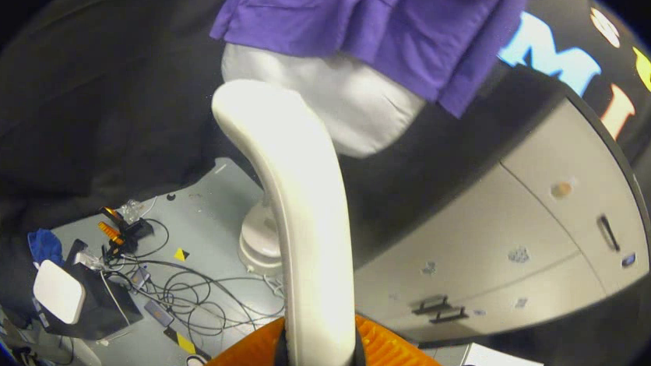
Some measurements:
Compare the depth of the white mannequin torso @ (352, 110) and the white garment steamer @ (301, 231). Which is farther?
white mannequin torso
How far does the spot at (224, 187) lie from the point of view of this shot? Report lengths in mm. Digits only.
1077
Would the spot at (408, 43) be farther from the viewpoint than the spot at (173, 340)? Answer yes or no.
no
